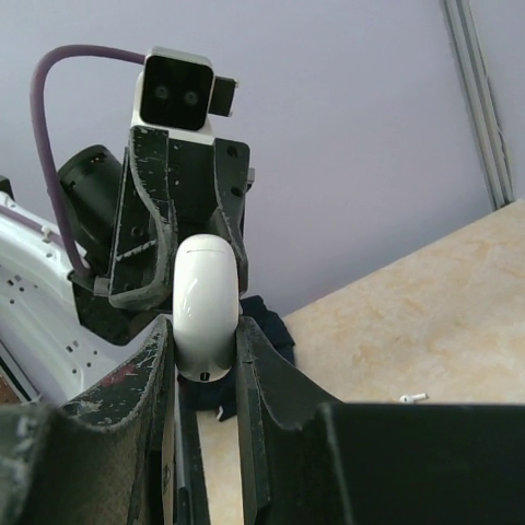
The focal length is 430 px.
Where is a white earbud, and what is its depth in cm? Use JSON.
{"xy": [205, 294], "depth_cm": 12.4}
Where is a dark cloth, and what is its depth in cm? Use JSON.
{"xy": [201, 396], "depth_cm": 64.6}
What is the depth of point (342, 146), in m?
0.80
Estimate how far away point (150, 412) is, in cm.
8.3
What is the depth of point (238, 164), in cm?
24.1
